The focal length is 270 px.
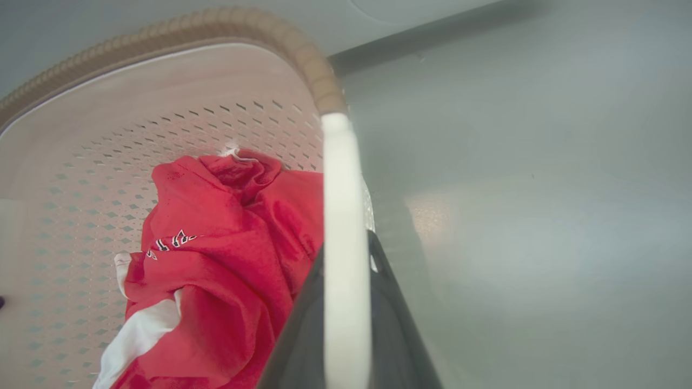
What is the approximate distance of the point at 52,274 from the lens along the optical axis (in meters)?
0.190

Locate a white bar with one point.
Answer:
(340, 178)

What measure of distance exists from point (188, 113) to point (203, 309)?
12.0 cm

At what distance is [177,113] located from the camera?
6.51 inches

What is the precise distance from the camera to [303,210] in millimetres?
183

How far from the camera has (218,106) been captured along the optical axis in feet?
0.524

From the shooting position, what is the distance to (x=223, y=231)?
0.174 meters

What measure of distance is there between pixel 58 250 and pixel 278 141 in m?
0.189

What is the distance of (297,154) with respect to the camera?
0.191 m

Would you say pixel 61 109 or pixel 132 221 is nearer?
pixel 61 109

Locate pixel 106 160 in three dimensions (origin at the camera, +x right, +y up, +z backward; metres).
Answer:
(-0.175, 0.041, -0.190)

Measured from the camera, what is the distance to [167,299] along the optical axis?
153mm

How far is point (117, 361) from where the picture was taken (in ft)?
0.460

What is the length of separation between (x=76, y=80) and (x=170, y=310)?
0.441 ft

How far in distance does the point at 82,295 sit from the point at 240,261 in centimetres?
14.9

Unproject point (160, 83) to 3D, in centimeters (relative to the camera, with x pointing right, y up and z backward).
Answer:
(-9.9, 7.1, -14.0)
